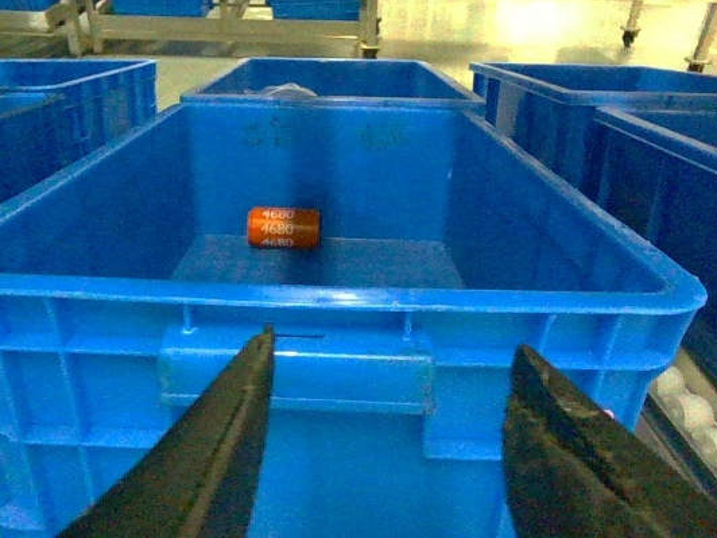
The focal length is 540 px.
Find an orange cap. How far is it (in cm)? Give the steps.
Location: (272, 227)
Edges: (248, 226), (319, 229)
Apparent size = sqrt((319 - 248)**2 + (229 - 226)**2) = 71 px
Real size ~ 8.0 cm
Depth = focal length * real size / apparent size = 540 * 8.0 / 71 = 60.8 cm
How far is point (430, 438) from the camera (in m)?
0.234
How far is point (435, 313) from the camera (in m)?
0.206
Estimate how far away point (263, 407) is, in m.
0.088
